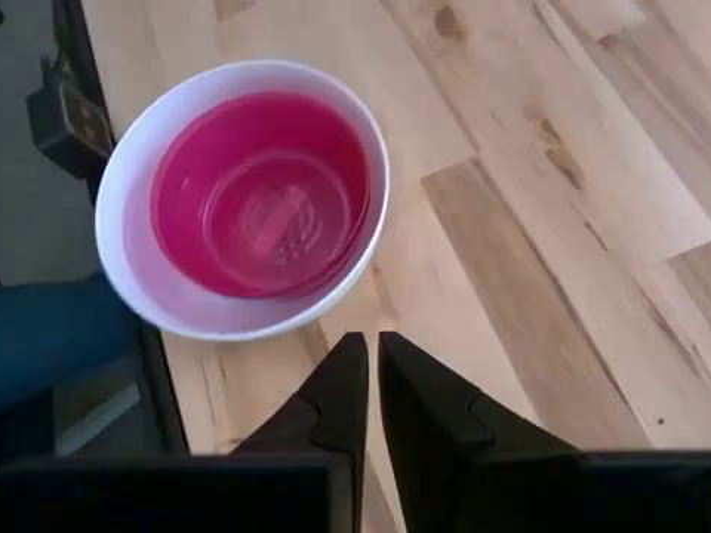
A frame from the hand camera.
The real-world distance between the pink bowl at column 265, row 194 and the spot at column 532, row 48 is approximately 20 cm.
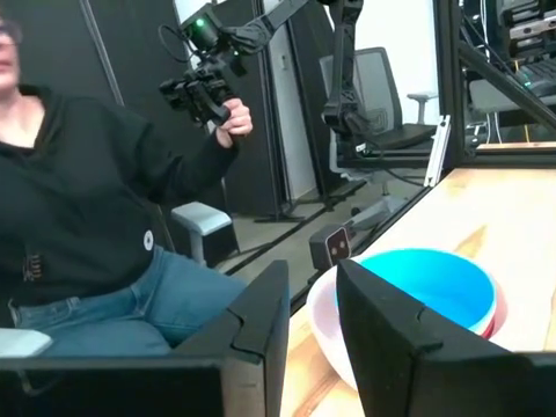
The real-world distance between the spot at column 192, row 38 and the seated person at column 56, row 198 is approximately 42 cm.
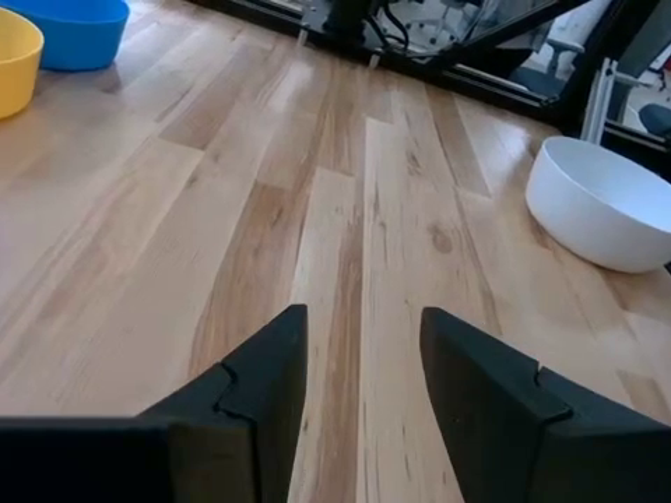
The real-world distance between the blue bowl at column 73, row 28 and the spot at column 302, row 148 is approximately 20 cm.
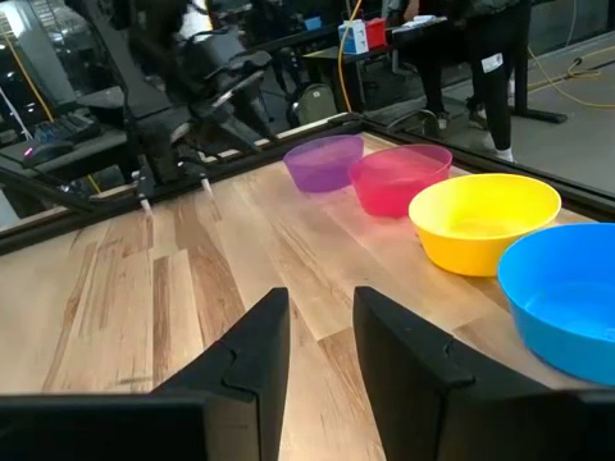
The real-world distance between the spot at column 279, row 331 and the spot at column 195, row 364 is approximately 2 cm.
